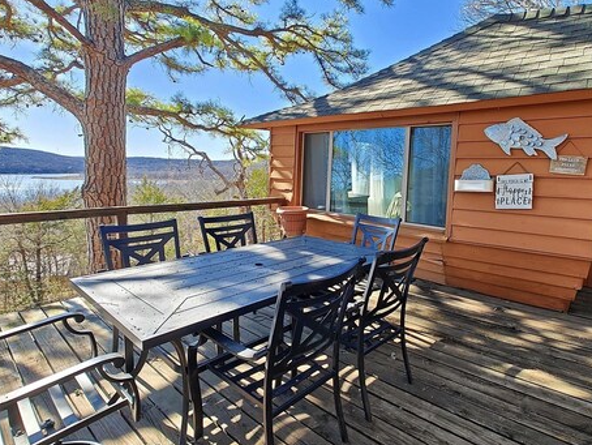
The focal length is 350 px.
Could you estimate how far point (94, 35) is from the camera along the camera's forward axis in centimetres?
468

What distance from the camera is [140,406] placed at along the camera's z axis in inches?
79.0

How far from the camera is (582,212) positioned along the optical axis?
8.66ft

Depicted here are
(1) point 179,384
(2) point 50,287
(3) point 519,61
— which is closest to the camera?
(1) point 179,384

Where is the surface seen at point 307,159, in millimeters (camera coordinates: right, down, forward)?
(196, -936, 5043)

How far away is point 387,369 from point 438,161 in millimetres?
2288

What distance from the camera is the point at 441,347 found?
251cm

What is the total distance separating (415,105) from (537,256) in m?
1.85

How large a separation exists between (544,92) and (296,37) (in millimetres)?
5205

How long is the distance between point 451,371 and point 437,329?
0.58 m

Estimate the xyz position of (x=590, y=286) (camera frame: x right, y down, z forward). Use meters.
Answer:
(3.36, 0.72, 3.64)

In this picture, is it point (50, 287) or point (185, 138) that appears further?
point (185, 138)

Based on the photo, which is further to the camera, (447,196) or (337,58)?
(337,58)

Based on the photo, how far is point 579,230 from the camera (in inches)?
105

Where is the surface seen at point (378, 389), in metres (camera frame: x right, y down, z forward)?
(0.51, 0.99, 2.09)

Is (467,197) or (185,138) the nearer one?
(467,197)

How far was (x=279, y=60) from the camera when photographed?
6.93 m

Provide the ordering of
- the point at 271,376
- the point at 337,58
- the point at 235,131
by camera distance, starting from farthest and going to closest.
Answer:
1. the point at 235,131
2. the point at 337,58
3. the point at 271,376

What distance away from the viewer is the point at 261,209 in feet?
21.1

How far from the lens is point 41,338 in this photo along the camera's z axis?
116 inches

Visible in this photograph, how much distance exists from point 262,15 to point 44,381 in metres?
6.91

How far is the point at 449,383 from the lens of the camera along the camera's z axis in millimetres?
2115

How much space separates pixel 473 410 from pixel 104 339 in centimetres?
264
